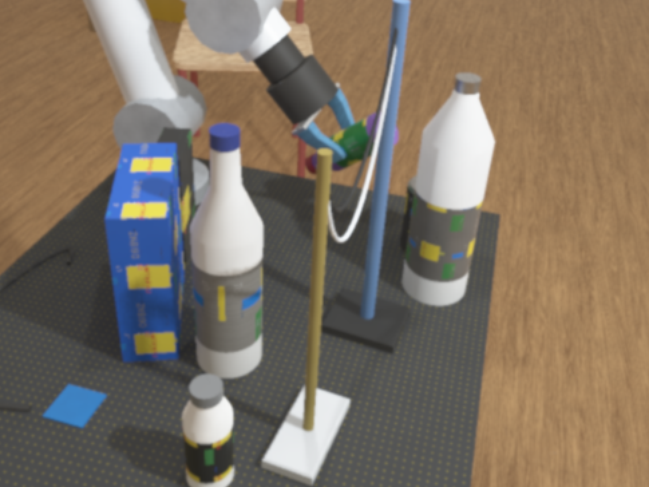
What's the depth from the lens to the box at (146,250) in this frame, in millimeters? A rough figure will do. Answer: ~764 mm
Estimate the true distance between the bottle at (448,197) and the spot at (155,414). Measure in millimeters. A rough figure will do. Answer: ~416 mm
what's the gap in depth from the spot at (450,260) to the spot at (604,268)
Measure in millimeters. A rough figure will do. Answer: ~1259 mm
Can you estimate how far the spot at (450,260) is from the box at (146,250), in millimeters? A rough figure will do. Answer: ~383 mm
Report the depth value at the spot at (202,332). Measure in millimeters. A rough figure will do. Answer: ~812 mm
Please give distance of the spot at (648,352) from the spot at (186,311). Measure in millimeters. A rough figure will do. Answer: ~1423 mm
